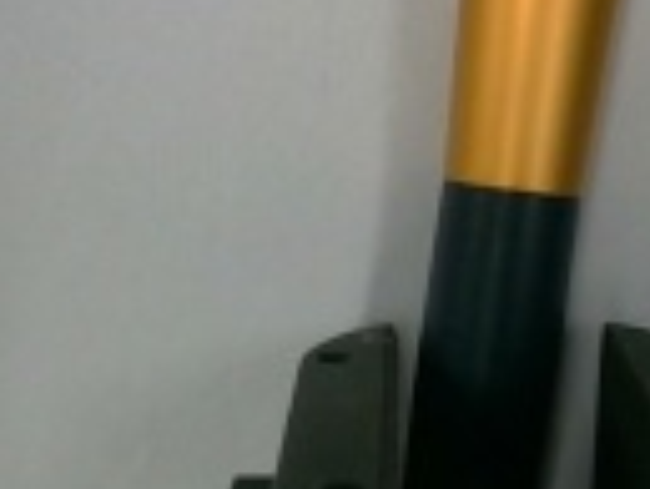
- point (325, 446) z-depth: 8 centimeters.
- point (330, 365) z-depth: 9 centimeters.
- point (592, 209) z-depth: 10 centimeters.
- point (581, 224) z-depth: 10 centimeters.
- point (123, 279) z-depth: 11 centimeters.
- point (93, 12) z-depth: 11 centimeters.
